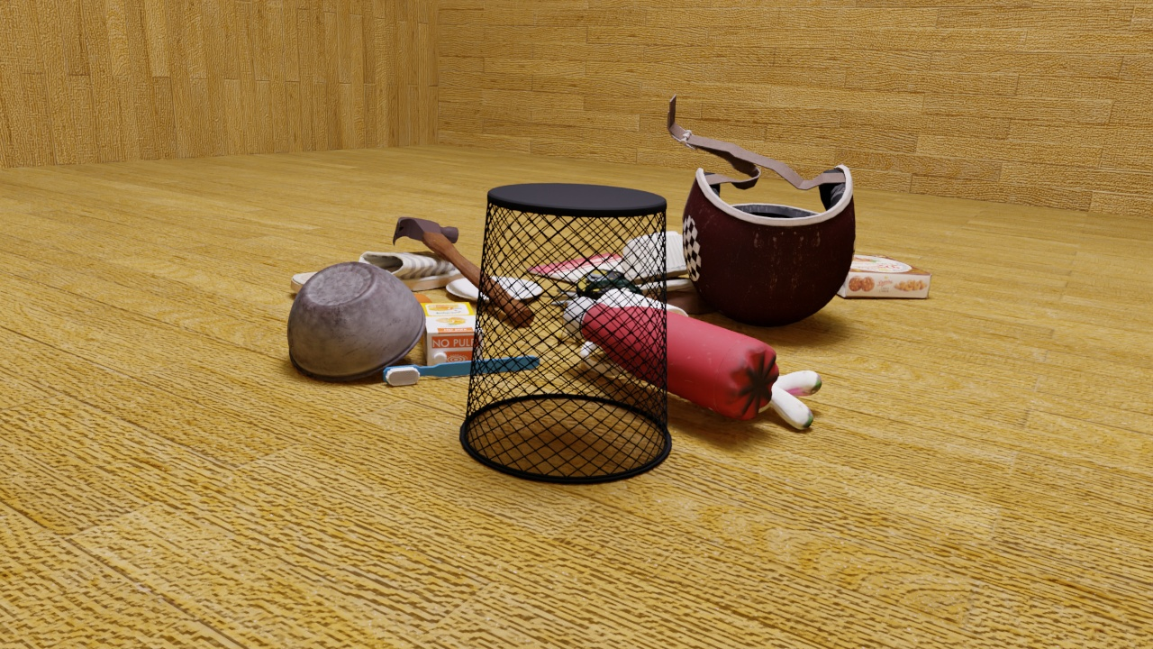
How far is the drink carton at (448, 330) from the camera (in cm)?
92.1
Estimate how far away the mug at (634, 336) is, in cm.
90.2
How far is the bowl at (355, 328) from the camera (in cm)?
84.9
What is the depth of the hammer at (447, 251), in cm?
113.8
